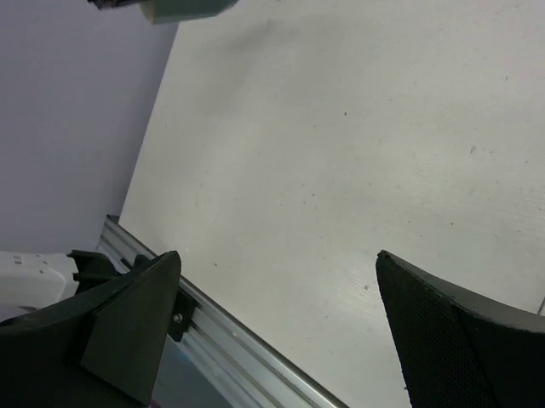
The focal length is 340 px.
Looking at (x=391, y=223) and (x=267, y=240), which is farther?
(x=267, y=240)

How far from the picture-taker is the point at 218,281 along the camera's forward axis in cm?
48.4

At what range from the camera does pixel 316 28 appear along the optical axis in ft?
1.447

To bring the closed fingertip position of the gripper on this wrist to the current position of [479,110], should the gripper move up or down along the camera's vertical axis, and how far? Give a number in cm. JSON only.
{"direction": "up", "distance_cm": 10.6}

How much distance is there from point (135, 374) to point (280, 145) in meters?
0.373

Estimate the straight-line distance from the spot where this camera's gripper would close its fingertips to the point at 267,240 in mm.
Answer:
285

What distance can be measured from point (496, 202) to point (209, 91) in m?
0.479

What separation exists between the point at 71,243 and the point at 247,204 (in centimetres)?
49.2

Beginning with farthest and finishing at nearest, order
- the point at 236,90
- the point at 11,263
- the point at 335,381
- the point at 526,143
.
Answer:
1. the point at 236,90
2. the point at 11,263
3. the point at 335,381
4. the point at 526,143

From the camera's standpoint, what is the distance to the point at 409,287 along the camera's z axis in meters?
0.110

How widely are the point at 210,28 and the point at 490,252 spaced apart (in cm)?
59.3

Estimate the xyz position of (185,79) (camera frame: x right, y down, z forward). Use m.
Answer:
(-0.183, -0.253, 0.649)

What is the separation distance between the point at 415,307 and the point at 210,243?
1.415 ft

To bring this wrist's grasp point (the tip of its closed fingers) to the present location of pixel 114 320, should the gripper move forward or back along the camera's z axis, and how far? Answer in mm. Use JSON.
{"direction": "back", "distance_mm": 60}

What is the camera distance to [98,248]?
76.9cm

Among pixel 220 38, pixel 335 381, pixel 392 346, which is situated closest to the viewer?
pixel 392 346

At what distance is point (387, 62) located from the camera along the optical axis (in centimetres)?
36.1

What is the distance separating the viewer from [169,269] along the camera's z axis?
0.133 m

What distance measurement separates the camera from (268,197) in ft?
1.459

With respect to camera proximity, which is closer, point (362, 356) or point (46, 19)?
point (362, 356)

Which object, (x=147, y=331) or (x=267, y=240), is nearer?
(x=147, y=331)

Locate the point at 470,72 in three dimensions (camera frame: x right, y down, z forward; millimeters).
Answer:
(175, -125, 303)

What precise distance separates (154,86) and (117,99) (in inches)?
3.48

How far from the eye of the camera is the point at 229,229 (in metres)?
0.487

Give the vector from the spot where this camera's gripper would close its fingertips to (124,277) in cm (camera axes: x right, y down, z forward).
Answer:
(-4.7, 0.4, -4.4)

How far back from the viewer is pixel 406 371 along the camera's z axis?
4.44 inches

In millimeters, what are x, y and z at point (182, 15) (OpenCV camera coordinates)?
(-111, -222, 379)
